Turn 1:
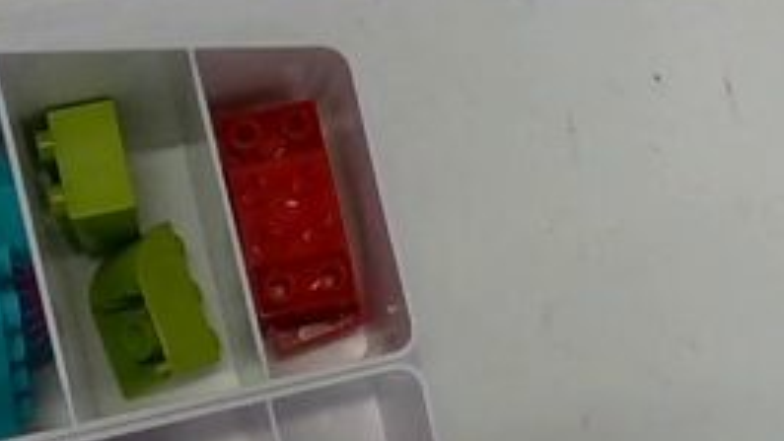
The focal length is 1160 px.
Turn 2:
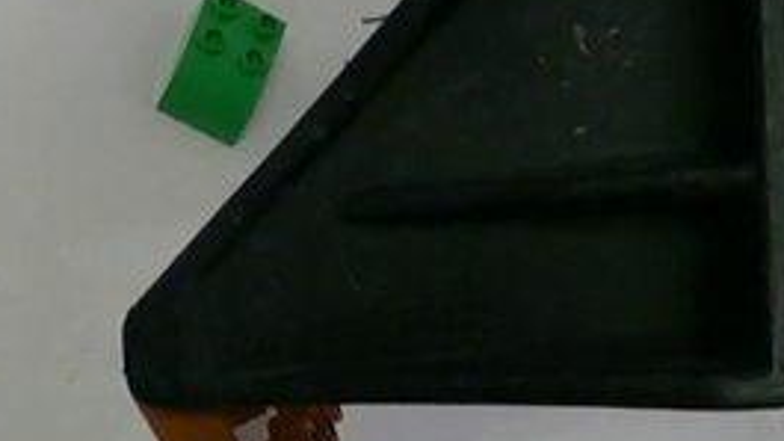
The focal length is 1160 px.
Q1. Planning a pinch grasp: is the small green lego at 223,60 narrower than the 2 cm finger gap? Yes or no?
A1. No.

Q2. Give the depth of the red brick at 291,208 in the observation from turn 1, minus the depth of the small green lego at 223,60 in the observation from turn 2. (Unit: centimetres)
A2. -6.3 cm.

